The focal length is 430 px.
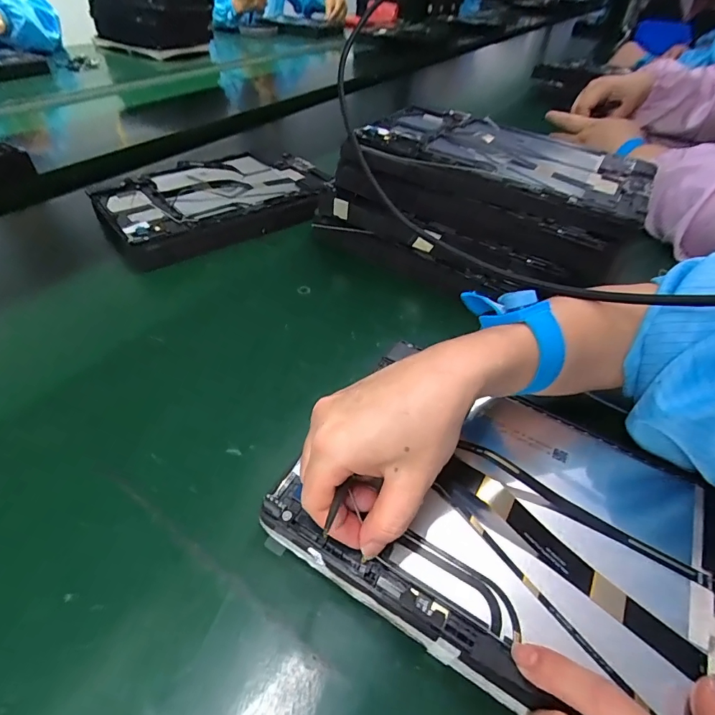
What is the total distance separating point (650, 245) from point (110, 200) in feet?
1.91

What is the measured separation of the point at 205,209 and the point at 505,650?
0.44 meters

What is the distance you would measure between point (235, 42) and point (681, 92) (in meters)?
1.08

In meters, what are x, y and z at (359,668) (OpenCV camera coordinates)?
(0.001, 0.141, 0.194)

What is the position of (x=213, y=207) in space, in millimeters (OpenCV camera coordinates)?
(-149, -155, 445)

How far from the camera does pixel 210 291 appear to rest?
381 mm

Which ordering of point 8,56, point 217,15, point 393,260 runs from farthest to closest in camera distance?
point 217,15, point 8,56, point 393,260

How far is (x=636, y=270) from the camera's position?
47.2cm

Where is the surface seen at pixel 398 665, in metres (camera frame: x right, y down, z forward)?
(0.018, 0.140, 0.195)

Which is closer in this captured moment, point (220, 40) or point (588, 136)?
point (588, 136)

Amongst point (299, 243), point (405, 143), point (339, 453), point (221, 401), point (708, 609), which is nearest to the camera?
point (339, 453)

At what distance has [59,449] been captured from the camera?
29.6 cm

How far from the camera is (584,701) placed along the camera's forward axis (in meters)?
0.16

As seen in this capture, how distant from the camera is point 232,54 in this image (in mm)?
1210

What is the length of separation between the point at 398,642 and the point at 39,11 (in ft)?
4.29

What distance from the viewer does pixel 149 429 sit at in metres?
0.32

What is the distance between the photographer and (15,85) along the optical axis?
2.561 ft

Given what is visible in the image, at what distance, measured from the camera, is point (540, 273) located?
1.126 feet

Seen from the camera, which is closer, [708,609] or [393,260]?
[708,609]

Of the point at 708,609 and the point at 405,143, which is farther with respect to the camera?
the point at 405,143

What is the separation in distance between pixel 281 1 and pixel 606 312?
155.4 centimetres

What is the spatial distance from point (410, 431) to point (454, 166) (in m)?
0.25

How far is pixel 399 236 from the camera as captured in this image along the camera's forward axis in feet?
1.27
